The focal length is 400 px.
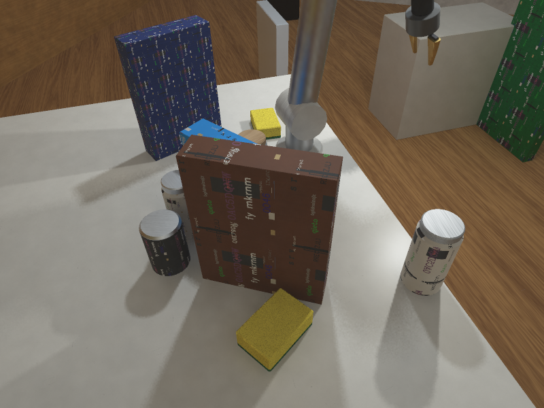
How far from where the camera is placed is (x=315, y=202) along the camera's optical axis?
0.546 m

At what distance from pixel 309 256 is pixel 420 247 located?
0.598 ft

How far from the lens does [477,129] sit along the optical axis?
225.1 centimetres

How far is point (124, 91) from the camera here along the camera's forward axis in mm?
2633

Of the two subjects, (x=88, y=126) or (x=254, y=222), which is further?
(x=88, y=126)

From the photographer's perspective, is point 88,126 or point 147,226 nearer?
point 147,226

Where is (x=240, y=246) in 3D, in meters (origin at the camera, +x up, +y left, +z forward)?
(-0.069, 0.051, 0.655)

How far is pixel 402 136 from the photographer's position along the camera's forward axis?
217.8 centimetres

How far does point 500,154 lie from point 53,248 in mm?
2093

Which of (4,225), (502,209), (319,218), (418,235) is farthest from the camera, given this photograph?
(502,209)

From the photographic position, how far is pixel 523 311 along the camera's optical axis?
55.79 inches

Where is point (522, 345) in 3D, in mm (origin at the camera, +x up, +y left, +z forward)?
(-465, -827, 1328)

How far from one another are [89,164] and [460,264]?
135.9cm

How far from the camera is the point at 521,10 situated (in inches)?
72.99

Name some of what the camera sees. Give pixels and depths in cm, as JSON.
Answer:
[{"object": "box", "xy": [170, 80], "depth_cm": 91.8}, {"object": "sponge", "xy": [266, 122], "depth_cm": 107.2}, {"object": "can", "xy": [165, 242], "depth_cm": 68.9}]

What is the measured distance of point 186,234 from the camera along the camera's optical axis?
805 millimetres

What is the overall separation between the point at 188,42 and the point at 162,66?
0.262ft

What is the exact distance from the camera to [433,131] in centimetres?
222.2
